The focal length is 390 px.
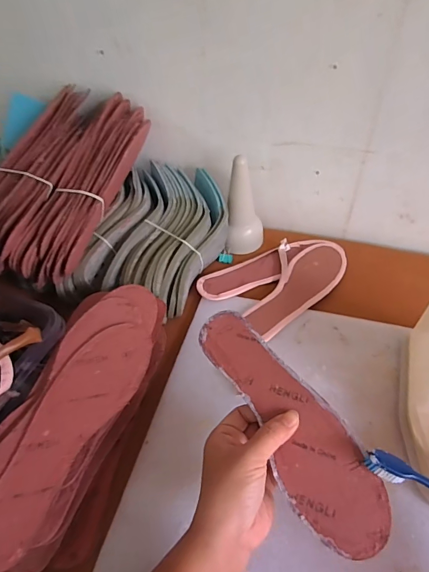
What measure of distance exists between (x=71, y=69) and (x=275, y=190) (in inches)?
12.84

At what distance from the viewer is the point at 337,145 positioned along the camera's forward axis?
1.767 feet

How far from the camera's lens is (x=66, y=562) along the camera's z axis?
32.0 centimetres

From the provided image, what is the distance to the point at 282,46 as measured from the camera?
48.3 cm

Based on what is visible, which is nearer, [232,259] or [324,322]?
[324,322]

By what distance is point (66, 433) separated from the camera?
1.065 ft

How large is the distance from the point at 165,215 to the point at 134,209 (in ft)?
0.146

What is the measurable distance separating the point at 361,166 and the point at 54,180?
0.396 metres

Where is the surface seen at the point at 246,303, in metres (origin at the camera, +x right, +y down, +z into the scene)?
(0.042, 0.025, 0.516)

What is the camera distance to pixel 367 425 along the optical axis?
398mm

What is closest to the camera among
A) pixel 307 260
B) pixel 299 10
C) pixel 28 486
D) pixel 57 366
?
pixel 28 486

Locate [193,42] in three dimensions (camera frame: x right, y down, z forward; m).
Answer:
(-0.023, -0.281, 0.499)

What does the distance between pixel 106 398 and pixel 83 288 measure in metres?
0.211

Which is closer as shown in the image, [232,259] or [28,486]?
[28,486]

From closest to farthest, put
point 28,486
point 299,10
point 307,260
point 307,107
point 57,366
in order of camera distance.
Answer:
point 28,486 → point 57,366 → point 299,10 → point 307,107 → point 307,260

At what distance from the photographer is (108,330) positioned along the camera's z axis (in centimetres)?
39.3

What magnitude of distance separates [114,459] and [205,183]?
0.377 m

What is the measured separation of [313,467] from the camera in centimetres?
28.6

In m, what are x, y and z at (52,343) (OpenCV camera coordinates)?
(-0.158, 0.057, 0.385)

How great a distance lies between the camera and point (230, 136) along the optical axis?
0.563 m

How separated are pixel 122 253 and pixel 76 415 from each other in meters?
0.255

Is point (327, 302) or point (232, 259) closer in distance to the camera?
point (327, 302)

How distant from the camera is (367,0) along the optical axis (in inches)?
16.85
